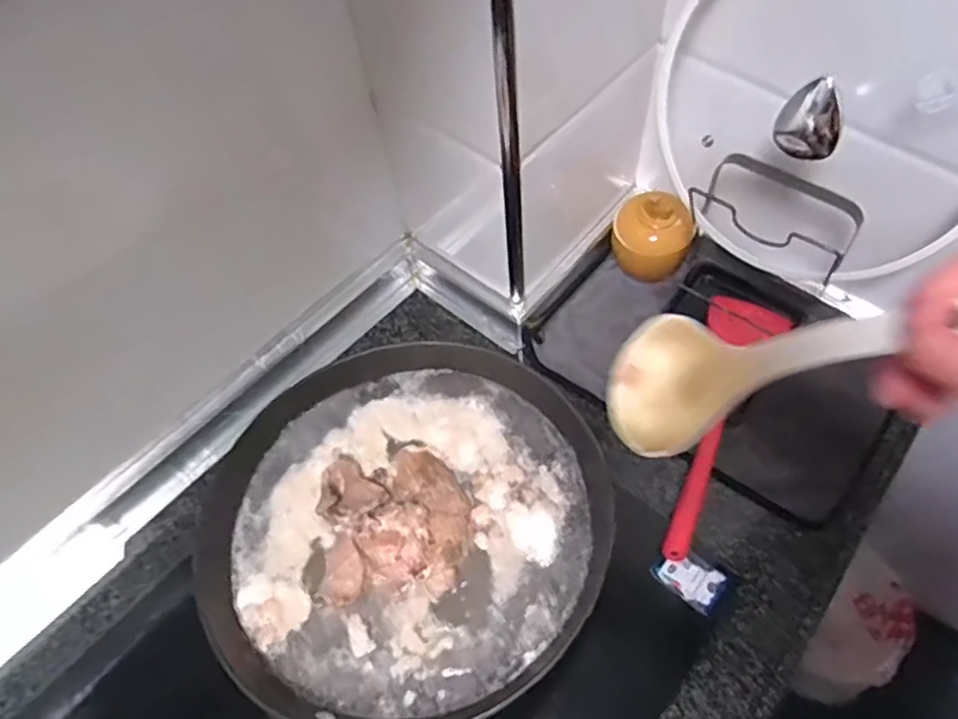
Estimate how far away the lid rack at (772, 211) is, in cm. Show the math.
Edge pixels: (688, 189), (841, 267)
Physical span ≈ 16.4 cm
Span in the image = sqrt((841 - 688)^2 + (267 - 189)^2) = 172 px
Focal length ≈ 650 px
Depth = focal length * physical span / span in the image = 650 * 16.4 / 172 = 62.0 cm
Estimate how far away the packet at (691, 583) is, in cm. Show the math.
Edge pixels: (663, 559), (720, 602)
Physical span ≈ 6.7 cm
Span in the image = sqrt((720 - 663)^2 + (602 - 559)^2) = 71 px
Depth = focal length * physical span / span in the image = 650 * 6.7 / 71 = 61.3 cm
